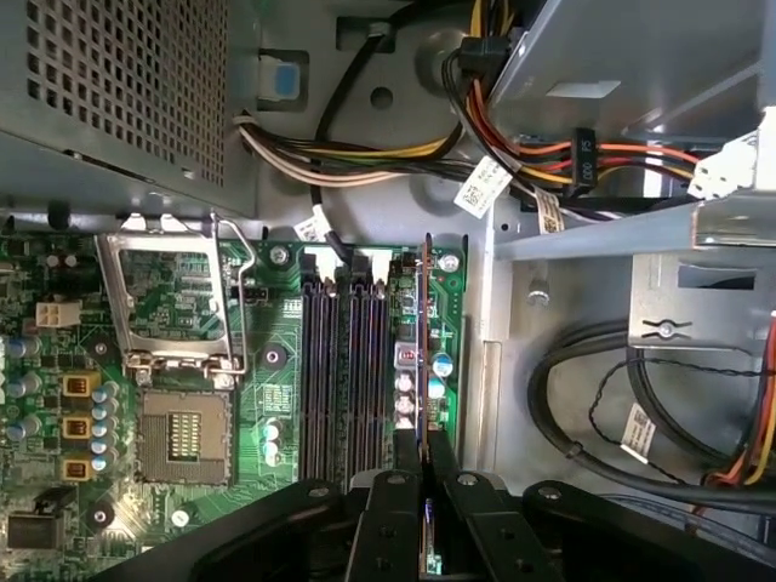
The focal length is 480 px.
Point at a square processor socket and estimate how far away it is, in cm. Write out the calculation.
Location: (184, 443)
Endpoints: (140, 436), (231, 439)
Size in pixels = sqrt((231 - 140)^2 + (439 - 436)^2) = 91 px
Actual size ≈ 4.0 cm
Depth = focal length * actual size / size in pixels = 480 * 4.0 / 91 = 21.1 cm
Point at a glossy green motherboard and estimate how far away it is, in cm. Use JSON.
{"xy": [85, 431], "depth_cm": 20.2}
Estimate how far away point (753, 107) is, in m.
0.153
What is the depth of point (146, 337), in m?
0.200
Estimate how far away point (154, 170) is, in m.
0.121
